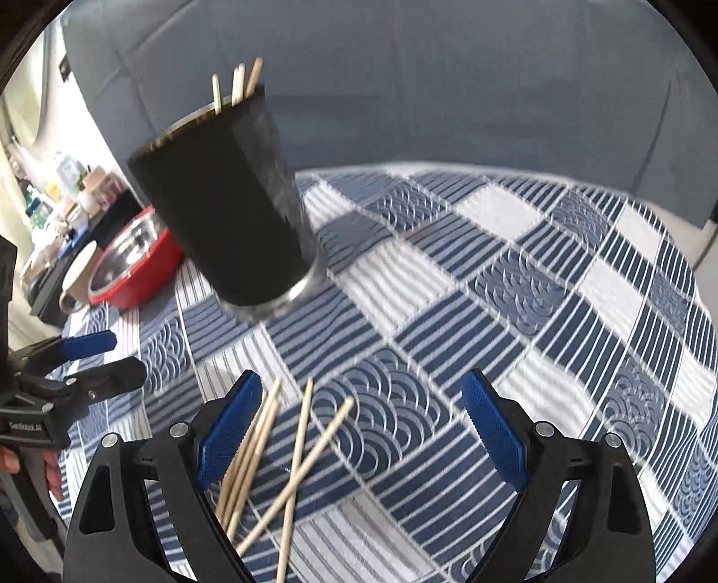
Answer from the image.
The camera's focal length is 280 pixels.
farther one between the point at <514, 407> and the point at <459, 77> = The point at <459, 77>
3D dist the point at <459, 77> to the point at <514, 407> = 0.305 m
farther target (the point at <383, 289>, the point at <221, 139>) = The point at <383, 289>
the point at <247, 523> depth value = 0.127 m
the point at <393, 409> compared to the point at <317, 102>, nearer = The point at <393, 409>
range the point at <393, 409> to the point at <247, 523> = 0.130 m
